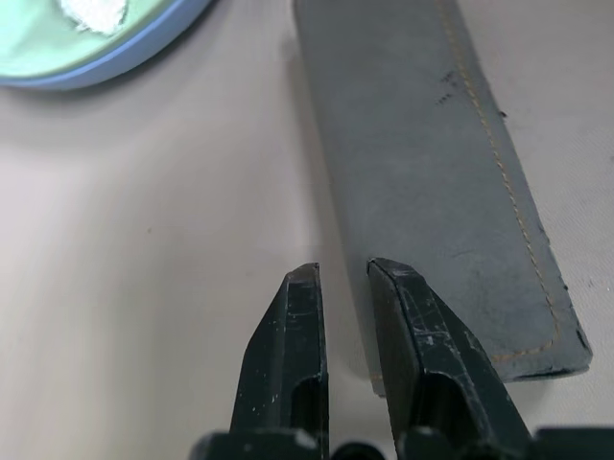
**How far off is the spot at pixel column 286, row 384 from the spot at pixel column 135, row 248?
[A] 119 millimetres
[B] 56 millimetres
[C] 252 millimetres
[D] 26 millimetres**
[A] 119 millimetres

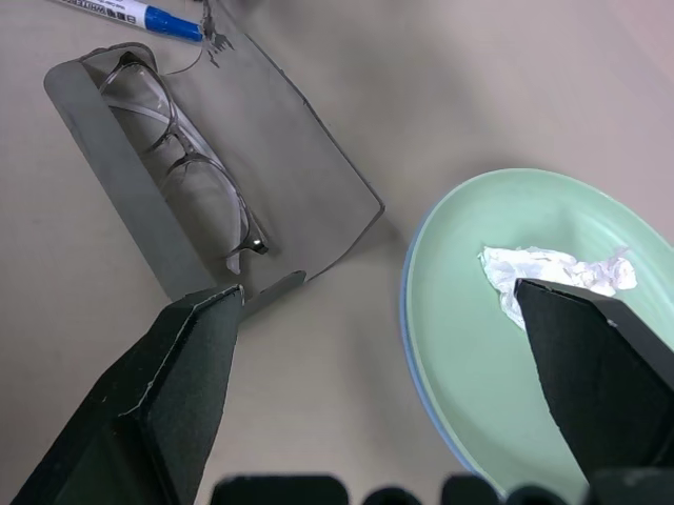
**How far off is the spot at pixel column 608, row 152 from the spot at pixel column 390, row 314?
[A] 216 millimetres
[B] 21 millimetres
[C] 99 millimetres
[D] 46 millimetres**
[A] 216 millimetres

